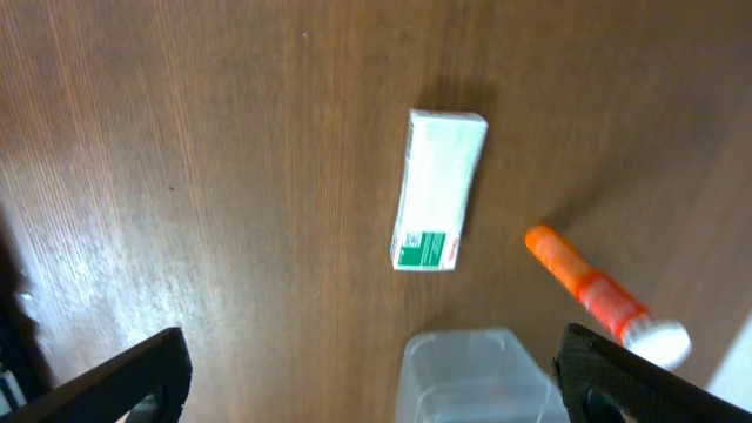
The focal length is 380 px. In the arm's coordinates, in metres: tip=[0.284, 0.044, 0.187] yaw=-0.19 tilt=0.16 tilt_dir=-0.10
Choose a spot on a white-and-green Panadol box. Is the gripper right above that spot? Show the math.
White-and-green Panadol box: at (444, 134)
Going straight down, the gripper lands at: (331, 139)
Error right in the image ≈ 0.075 m
Error up in the image ≈ 0.009 m
Image right, in the arm's axes = (cos(yaw), sin(yaw)) = (cos(-0.19), sin(-0.19)) = (0.982, -0.189)
Image up, in the arm's axes = (-sin(yaw), cos(yaw)) = (0.189, 0.982)
Move = error right * image right + error up * image up = 0.075 * (0.982, -0.189) + 0.009 * (0.189, 0.982) = (0.075, -0.005) m
Goal = tip + move = (0.284, 0.044) + (0.075, -0.005) = (0.359, 0.039) m
Distance to move = sqrt(0.075^2 + (-0.005)^2) = 0.075 m
Lined up (within 0.02 m)? 0.075 >= 0.02, so no
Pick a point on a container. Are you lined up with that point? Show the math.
Container: at (474, 381)
Going straight down, the gripper lands at: (331, 139)
Error right in the image ≈ 0.104 m
Error up in the image ≈ -0.185 m
Image right, in the arm's axes = (cos(yaw), sin(yaw)) = (cos(-0.19), sin(-0.19)) = (0.982, -0.189)
Image up, in the arm's axes = (-sin(yaw), cos(yaw)) = (0.189, 0.982)
Move = error right * image right + error up * image up = 0.104 * (0.982, -0.189) + (-0.185) * (0.189, 0.982) = (0.067, -0.201) m
Goal = tip + move = (0.284, 0.044) + (0.067, -0.201) = (0.351, -0.157) m
Distance to move = sqrt(0.067^2 + (-0.201)^2) = 0.212 m
Lined up (within 0.02 m)? 0.212 >= 0.02, so no
